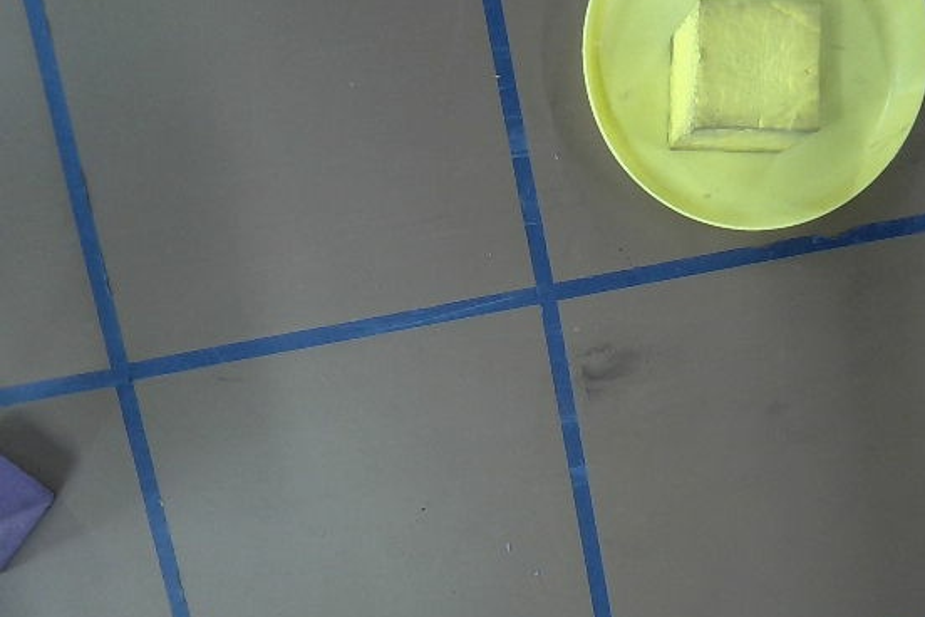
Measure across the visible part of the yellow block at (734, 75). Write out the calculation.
Actual size ≈ 7.5 cm
Edge pixels: (670, 74), (819, 77)
Size in the image = √((819 − 670)² + (77 − 74)²) = 149 px
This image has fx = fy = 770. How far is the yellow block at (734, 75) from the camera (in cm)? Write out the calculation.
Depth = focal length × actual size / size in the image = 770 × 7.5 / 149 = 38.8 cm
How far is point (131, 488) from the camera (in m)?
0.447
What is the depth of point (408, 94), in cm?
42.4
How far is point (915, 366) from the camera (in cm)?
45.1
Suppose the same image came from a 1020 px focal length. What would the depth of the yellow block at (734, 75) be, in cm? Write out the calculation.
Depth = focal length × actual size / size in the image = 1020 × 7.5 / 149 = 51.3 cm
